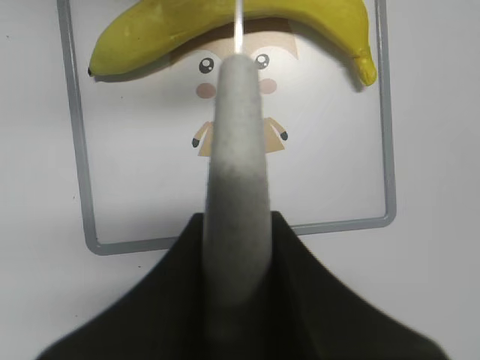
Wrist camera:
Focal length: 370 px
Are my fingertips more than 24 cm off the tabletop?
No

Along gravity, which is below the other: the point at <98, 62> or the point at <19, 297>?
point at <19, 297>

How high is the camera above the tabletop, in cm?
25.9

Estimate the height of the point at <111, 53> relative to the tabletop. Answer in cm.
3.1

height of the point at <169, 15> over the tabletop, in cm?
3.9

